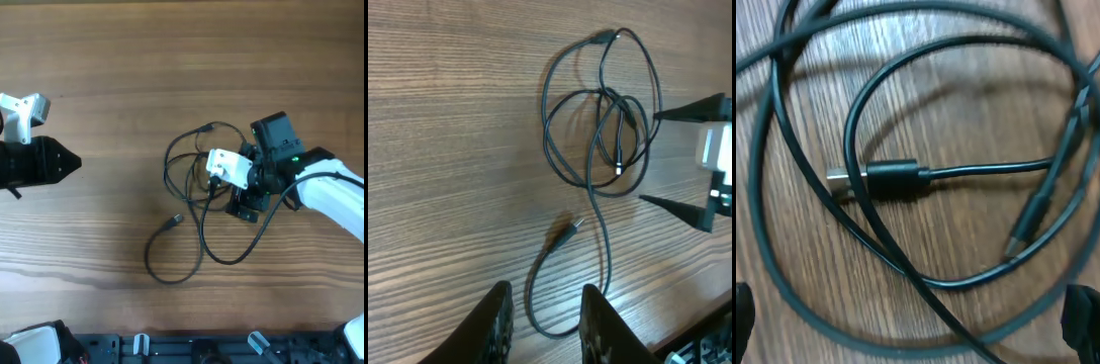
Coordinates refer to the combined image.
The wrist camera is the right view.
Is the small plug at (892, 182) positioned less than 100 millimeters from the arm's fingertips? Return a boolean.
True
